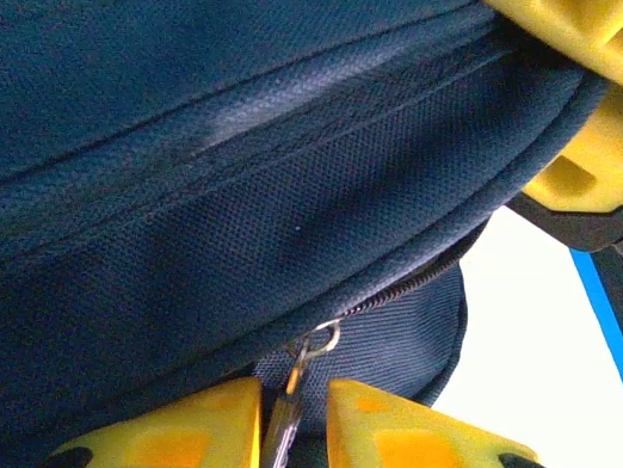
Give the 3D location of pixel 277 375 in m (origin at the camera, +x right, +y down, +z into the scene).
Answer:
(-0.007, 0.028, 0.092)

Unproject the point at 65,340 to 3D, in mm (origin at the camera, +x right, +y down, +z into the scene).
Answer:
(-37, 16, 68)

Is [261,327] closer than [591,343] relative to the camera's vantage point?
Yes

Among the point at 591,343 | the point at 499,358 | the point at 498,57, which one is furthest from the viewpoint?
the point at 591,343

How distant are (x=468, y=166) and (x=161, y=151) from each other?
0.049 metres

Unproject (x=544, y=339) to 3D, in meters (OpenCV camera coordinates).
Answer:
(0.202, 0.092, 0.412)

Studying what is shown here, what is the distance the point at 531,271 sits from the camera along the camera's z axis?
0.435 metres

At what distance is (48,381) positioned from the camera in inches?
2.68

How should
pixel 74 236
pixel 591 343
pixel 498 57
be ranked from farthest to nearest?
pixel 591 343
pixel 498 57
pixel 74 236

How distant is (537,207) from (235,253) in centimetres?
7.7

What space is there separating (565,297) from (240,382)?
18.09 inches

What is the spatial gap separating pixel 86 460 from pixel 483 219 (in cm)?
7.0

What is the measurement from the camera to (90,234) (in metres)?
0.066

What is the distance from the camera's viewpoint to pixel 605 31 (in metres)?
0.078

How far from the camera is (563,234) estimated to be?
114 mm

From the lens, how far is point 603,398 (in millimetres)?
449

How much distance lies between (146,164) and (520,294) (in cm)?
40.6

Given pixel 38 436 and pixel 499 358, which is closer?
pixel 38 436

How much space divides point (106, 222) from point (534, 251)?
453mm

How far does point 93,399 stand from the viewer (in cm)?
7.1

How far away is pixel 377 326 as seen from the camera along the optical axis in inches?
4.11

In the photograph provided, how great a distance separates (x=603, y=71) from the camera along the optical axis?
8.3 cm

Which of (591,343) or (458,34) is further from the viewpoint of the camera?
(591,343)
